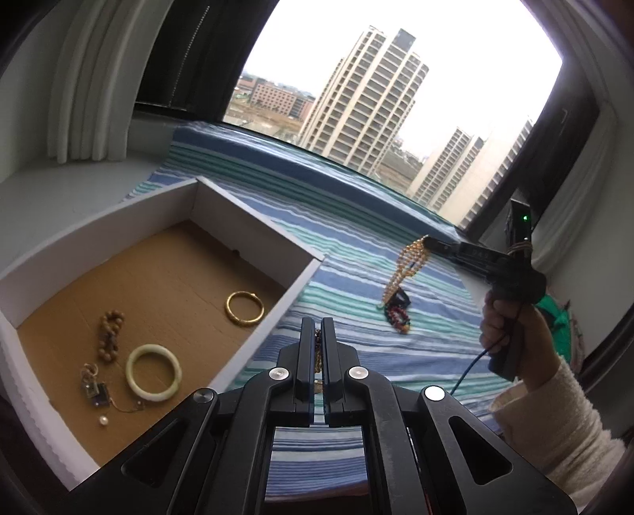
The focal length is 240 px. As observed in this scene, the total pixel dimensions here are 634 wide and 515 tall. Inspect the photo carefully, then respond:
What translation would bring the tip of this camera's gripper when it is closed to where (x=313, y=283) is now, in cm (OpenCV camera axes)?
(-0.3, 1.0, 38.8)

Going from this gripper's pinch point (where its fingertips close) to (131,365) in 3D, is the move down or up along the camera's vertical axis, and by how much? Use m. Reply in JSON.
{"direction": "down", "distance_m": 0.096}

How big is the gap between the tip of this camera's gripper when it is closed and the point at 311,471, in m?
0.262

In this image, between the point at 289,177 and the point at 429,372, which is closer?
the point at 429,372

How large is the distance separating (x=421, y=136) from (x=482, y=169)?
401 millimetres

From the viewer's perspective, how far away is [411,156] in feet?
2.899

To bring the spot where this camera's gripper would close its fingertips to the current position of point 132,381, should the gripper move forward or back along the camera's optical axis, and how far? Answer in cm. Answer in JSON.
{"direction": "forward", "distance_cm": 7.8}

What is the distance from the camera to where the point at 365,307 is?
0.538 m

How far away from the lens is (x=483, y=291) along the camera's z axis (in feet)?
3.330

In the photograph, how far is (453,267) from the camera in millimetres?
1025

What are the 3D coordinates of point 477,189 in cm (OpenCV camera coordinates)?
(82.0, -36.5, 100.1)

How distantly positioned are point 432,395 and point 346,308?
0.453 m

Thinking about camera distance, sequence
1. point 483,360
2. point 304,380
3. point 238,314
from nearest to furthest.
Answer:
point 304,380 → point 238,314 → point 483,360

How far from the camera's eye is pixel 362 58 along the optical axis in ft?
2.029

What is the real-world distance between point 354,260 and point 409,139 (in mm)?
580

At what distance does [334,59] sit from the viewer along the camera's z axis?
0.620 metres

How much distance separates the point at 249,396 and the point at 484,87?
1.247 m

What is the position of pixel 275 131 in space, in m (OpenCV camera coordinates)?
(-0.143, -0.467, 0.780)

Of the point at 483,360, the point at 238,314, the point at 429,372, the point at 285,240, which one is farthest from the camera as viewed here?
the point at 483,360

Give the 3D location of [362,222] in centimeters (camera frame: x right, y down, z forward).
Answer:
(16.8, -14.2, 85.1)

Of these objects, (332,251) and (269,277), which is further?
(332,251)

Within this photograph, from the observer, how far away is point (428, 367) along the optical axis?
476 mm

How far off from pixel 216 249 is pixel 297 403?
43.6 cm

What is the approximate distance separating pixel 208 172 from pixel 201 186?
0.912 ft

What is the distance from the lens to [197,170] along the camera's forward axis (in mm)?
651

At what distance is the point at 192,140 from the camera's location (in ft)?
1.979
